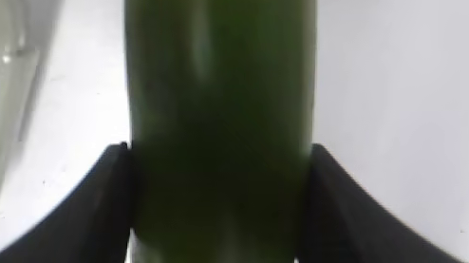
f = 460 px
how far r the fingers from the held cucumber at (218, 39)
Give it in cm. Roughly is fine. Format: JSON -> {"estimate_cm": 5}
